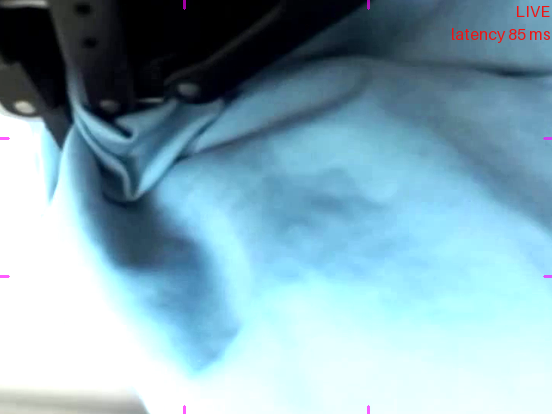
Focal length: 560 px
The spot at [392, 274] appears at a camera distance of 11.8cm.
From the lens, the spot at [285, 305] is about 11.7cm away.
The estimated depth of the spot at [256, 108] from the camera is 13.2cm.
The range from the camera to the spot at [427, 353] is 11.5cm.
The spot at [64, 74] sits 12.6cm from the camera.
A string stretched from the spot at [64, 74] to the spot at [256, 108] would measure 4.6cm.
